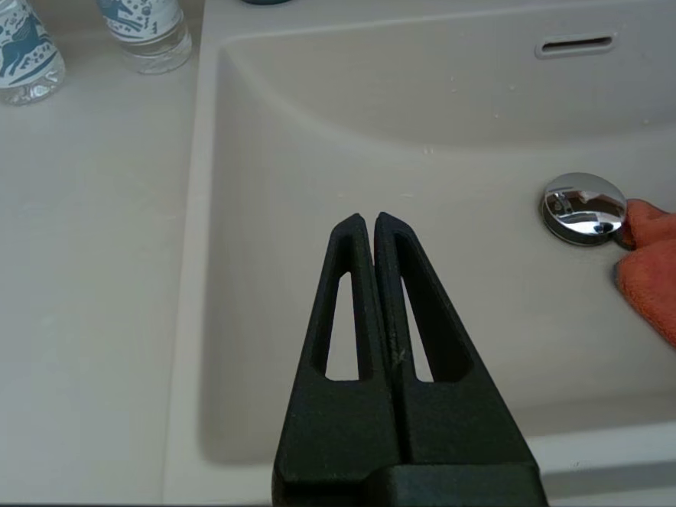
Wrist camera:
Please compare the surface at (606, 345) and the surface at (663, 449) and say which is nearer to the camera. Looks like the surface at (663, 449).
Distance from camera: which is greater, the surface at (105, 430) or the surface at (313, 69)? Looks like the surface at (313, 69).
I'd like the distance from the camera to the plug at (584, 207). Estimated at 16.5 inches.
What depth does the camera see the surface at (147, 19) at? The camera is 16.0 inches from the surface at (147, 19).
